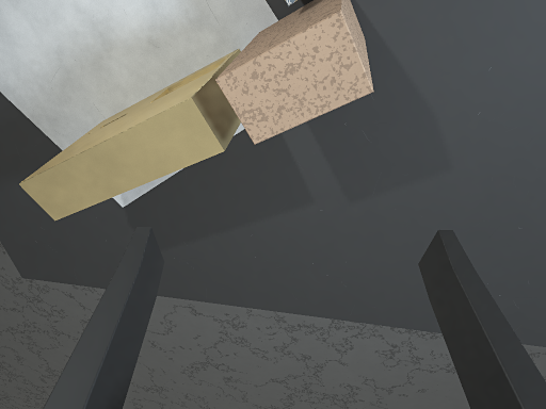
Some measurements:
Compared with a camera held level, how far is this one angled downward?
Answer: about 53°
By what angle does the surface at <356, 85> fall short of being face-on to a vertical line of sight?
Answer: about 0°
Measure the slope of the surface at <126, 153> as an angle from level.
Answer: about 0°
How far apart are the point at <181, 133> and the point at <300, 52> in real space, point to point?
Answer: about 11.7 centimeters
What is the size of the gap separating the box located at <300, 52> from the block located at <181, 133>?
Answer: about 2.9 centimeters
